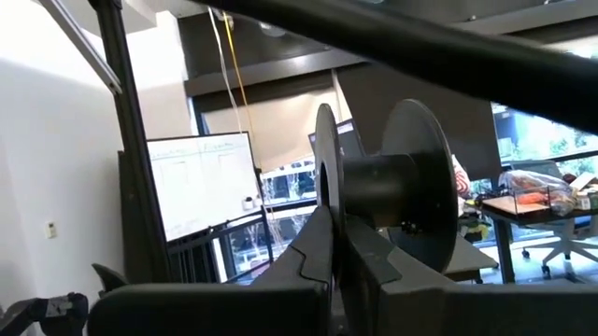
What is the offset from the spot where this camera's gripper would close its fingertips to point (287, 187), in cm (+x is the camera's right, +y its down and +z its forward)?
(-20.2, 19.5, 329.0)

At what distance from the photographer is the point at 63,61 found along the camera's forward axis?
2555 millimetres

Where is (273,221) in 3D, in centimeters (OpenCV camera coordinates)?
(-35.2, 58.5, 341.7)

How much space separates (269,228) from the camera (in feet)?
11.138

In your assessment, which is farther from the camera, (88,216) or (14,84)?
(88,216)

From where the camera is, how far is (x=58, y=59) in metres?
2.518

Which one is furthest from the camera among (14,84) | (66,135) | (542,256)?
(542,256)

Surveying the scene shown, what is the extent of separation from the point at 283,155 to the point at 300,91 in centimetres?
74.1

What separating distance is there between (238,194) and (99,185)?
4.060 ft

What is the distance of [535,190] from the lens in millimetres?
1958

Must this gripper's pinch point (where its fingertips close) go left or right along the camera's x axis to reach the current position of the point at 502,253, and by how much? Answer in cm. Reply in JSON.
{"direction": "right", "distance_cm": 147.2}

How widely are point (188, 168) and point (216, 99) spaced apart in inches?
41.94

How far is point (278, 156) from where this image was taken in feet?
11.122

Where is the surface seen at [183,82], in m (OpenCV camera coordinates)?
(-1.340, -0.960, 3.330)

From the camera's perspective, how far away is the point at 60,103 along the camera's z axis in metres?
2.466

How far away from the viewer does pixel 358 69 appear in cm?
319.0

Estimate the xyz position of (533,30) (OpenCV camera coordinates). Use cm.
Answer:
(233.1, -141.7, 304.4)

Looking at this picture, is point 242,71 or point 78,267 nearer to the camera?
point 78,267

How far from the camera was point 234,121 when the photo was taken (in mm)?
3395

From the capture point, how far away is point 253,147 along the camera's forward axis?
339.6 centimetres

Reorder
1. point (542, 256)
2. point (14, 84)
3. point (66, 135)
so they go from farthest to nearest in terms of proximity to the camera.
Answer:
point (542, 256) → point (66, 135) → point (14, 84)

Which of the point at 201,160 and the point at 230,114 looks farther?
the point at 230,114

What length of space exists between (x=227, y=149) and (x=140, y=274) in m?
1.404

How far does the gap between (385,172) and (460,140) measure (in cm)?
336.2

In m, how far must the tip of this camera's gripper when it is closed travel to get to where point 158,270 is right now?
0.605

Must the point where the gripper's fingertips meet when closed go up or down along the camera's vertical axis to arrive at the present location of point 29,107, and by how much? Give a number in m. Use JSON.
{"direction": "up", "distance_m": 0.483}

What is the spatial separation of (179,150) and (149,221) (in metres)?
2.250
